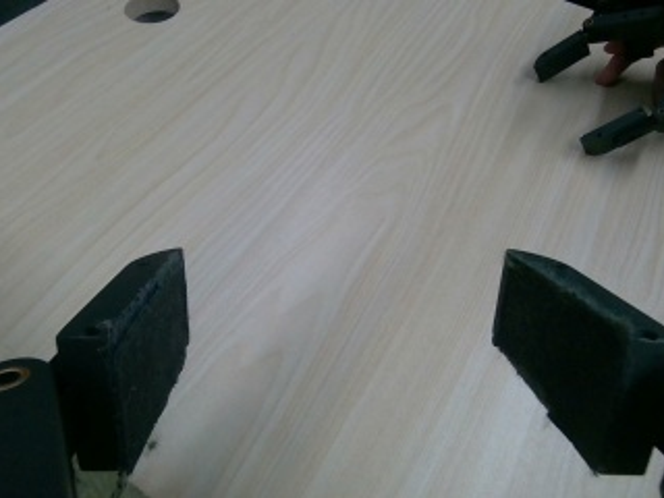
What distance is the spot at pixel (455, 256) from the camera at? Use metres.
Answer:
0.290 metres
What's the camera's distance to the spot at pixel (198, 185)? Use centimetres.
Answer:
29.8 centimetres
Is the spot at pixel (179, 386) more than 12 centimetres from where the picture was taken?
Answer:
Yes
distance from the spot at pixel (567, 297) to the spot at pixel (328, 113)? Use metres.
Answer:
0.293 metres
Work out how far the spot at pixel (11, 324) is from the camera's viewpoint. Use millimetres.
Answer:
236 millimetres
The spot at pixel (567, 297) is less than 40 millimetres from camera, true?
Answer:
No
